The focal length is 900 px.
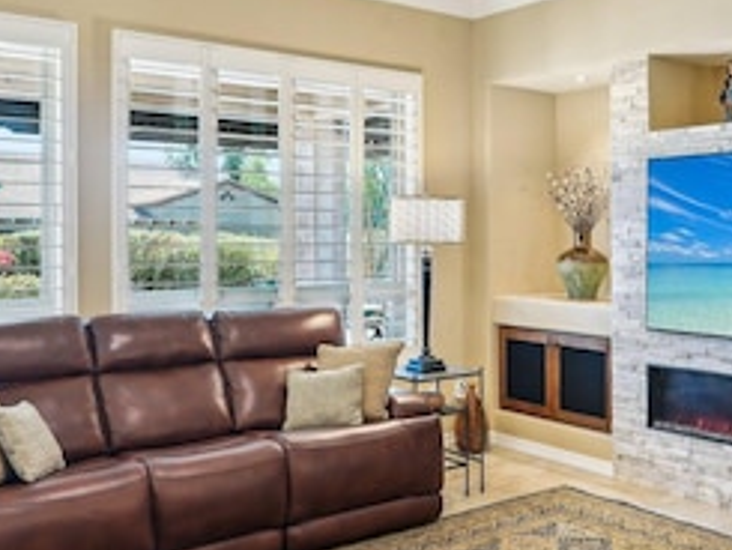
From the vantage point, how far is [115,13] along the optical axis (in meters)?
5.02

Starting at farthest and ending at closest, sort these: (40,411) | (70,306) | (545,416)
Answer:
(545,416) → (70,306) → (40,411)

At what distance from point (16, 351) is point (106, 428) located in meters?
0.51

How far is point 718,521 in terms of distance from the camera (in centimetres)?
441

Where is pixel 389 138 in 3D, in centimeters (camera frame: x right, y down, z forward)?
(19, -91, 598)

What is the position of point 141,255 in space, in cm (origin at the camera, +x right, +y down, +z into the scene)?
(-117, -12, 514)

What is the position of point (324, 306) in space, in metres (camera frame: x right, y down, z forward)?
(-0.21, 0.18, 5.49)

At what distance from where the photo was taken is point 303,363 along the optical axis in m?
4.82

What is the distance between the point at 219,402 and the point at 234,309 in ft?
3.13

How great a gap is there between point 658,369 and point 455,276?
170cm

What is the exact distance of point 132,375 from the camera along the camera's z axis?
4.46m

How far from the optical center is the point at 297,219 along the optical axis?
5.59m

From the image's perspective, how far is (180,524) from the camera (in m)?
3.86

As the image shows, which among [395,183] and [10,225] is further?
[395,183]

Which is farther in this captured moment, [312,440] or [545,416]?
[545,416]

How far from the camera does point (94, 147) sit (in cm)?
501

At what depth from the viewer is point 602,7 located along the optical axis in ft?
17.2

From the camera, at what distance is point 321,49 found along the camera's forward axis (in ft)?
18.6

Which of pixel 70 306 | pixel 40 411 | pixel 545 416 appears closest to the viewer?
pixel 40 411

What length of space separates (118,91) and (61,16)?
0.45m

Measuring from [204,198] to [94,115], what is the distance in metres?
0.72

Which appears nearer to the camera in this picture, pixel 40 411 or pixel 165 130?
pixel 40 411

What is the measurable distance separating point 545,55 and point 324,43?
1404 mm
